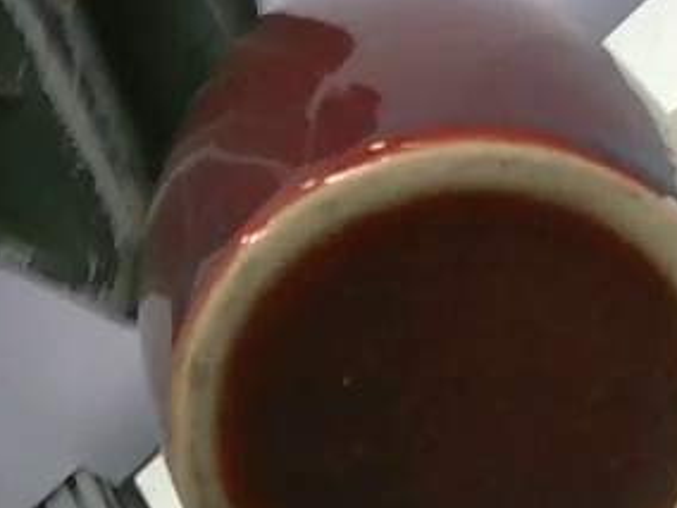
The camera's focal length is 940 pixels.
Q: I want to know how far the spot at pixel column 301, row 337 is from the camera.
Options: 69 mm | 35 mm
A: 69 mm
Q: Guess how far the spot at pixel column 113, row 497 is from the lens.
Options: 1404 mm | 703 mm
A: 703 mm
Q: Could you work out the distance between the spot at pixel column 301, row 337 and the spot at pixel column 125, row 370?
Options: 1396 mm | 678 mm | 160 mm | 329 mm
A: 678 mm
